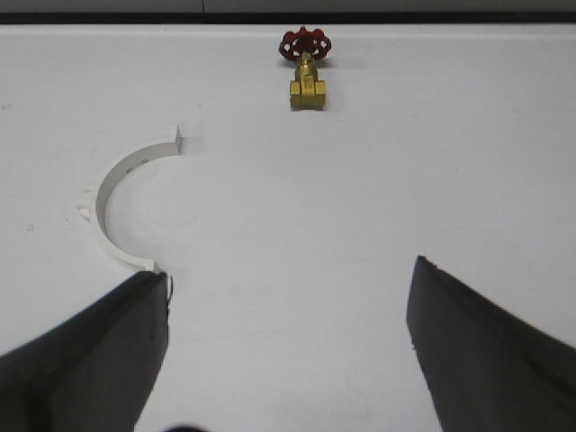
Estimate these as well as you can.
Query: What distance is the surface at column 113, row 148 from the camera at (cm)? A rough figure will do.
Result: From the viewpoint of this photo, the surface at column 113, row 148 is 41cm away.
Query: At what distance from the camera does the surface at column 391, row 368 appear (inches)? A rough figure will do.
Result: From the viewpoint of this photo, the surface at column 391, row 368 is 13in away.
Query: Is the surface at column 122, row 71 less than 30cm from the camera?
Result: no
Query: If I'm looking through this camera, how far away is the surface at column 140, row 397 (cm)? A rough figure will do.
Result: The surface at column 140, row 397 is at a depth of 10cm.
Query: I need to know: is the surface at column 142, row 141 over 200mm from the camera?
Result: yes
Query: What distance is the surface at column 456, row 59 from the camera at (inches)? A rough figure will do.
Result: The camera is separated from the surface at column 456, row 59 by 19in.
